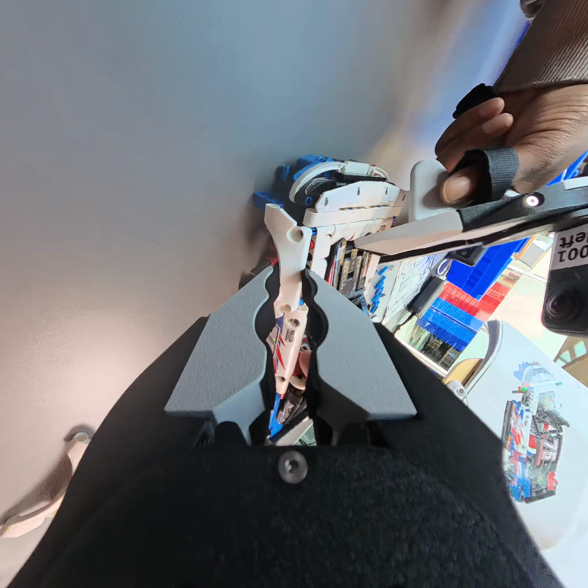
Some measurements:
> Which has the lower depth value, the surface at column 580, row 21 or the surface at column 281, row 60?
The surface at column 281, row 60.
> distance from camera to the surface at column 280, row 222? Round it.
0.13 metres.
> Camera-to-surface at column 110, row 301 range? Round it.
0.12 metres.
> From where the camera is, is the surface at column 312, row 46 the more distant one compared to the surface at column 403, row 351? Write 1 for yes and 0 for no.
1
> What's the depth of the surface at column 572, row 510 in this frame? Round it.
0.33 metres.
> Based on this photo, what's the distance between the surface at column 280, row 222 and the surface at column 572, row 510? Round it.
0.53 metres.
